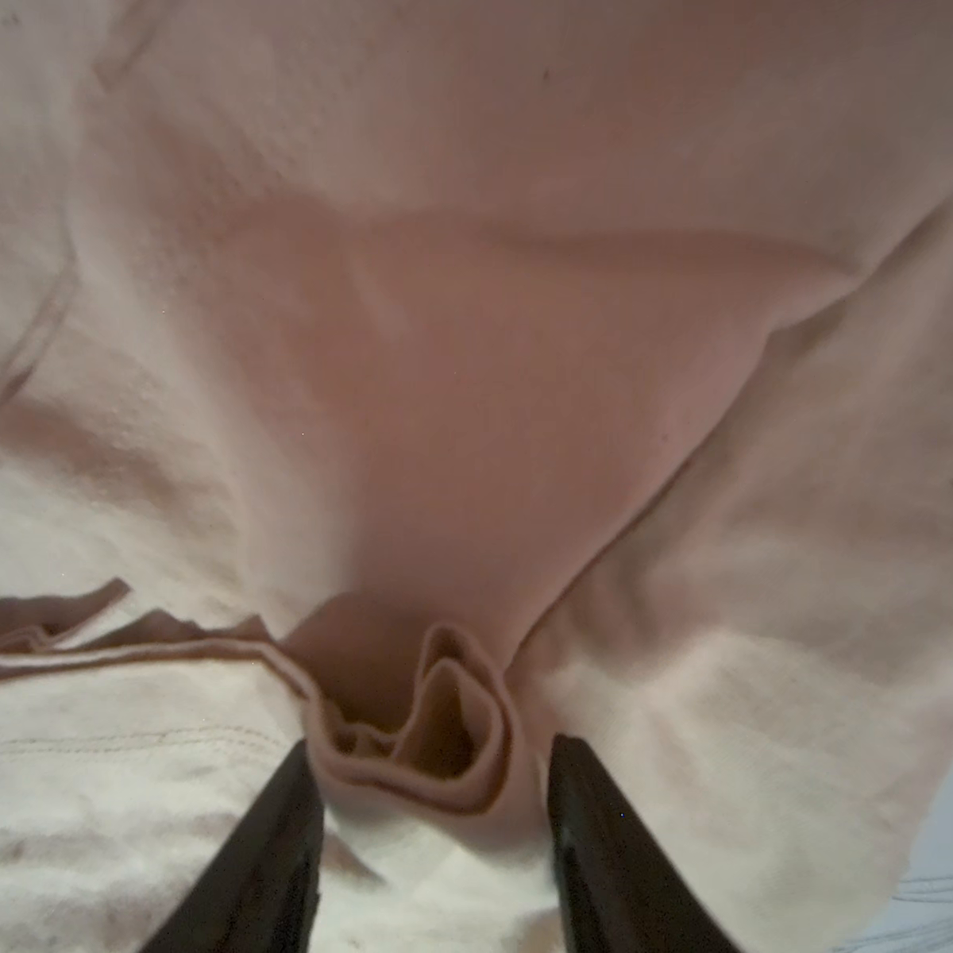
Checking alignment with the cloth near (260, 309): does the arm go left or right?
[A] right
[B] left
[B] left
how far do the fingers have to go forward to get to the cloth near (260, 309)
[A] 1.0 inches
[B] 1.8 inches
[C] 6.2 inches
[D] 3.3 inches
[A] 1.0 inches
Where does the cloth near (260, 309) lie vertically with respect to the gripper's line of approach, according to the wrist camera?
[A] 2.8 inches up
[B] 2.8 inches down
[A] 2.8 inches up
